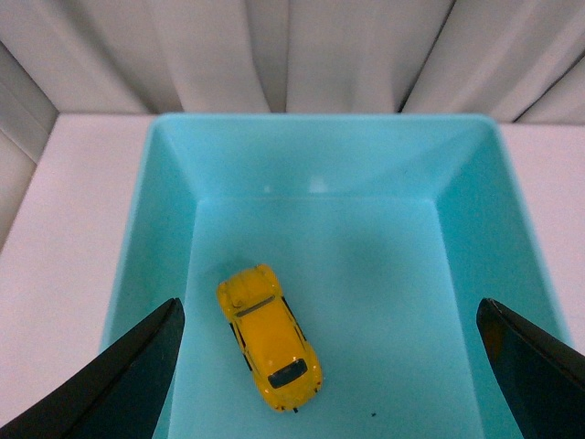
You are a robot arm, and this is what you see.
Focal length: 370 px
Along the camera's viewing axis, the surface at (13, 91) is 32.8 cm out.
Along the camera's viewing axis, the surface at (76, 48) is 30.2 cm out.
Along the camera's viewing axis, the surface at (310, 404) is 26.8 cm out.
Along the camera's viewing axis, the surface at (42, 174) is 36.6 cm out.
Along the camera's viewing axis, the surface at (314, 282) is 31.3 cm out.
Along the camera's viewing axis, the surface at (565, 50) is 29.8 cm out.
